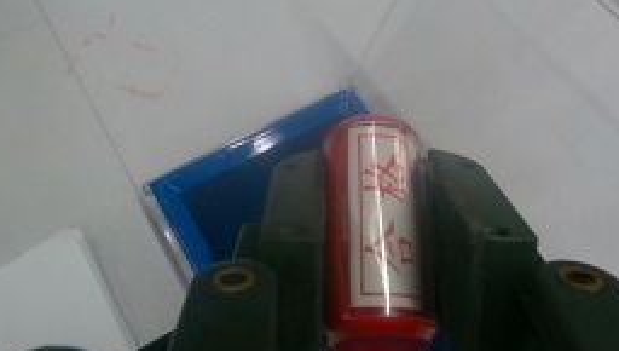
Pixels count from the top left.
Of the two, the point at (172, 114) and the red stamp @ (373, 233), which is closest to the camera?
The red stamp @ (373, 233)
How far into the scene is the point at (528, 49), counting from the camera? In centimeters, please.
23.3 cm
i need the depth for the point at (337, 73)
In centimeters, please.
22.6 cm
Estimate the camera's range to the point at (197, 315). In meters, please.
0.063 m
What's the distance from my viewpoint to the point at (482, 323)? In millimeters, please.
74 mm
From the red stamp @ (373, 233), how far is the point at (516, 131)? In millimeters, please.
148 mm
